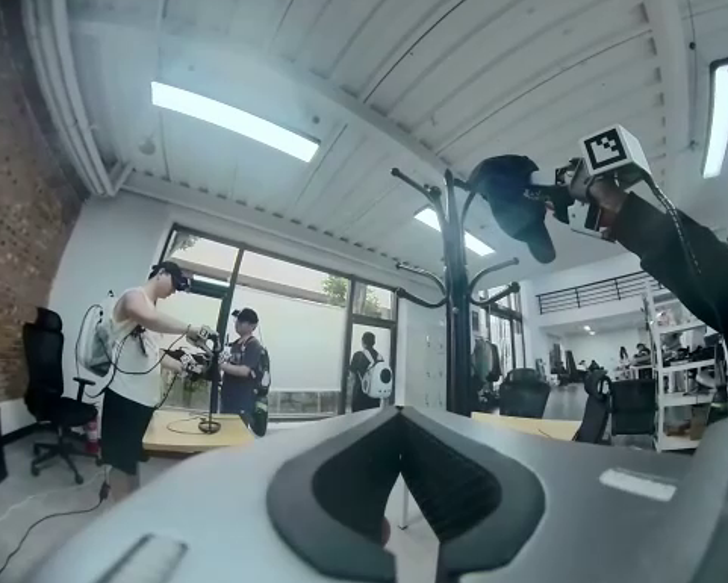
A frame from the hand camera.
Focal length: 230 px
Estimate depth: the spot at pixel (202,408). 2.40 m, roughly.
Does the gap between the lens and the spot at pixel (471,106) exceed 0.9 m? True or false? true
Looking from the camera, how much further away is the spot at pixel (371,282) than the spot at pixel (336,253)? 0.52 m more distance.
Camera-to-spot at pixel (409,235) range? Estimated at 2.98 m.
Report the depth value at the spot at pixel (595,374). Roughly 0.87 m from the viewpoint.
